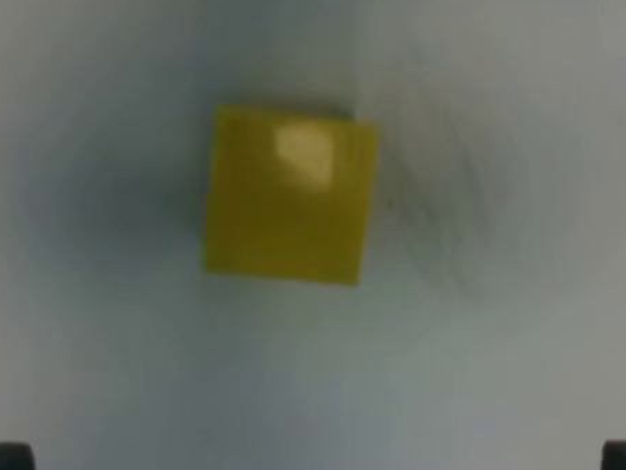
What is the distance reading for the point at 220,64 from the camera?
0.231 meters

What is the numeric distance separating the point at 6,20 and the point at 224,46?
0.058m

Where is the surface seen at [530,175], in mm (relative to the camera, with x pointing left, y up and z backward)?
(-62, 17, -243)

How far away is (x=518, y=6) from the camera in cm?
23.6

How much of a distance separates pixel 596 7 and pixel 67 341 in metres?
0.175

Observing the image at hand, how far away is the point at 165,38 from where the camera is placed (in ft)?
0.751

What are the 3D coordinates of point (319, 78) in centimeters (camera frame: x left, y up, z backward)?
(-0.2, 4.3, -23.4)

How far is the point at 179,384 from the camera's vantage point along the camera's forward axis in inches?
9.60

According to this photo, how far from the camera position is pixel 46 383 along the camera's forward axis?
240 mm

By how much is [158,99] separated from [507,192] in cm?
10.1

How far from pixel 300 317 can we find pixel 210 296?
2.7cm

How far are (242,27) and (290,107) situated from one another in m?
0.025

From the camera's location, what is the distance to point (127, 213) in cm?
23.5

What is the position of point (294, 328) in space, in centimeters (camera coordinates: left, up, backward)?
(0.5, -2.7, -24.4)

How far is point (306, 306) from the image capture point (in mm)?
244

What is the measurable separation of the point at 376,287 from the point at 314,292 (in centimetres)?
1.8

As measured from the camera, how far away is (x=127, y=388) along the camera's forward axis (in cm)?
24.3

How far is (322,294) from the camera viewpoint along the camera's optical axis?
0.243m
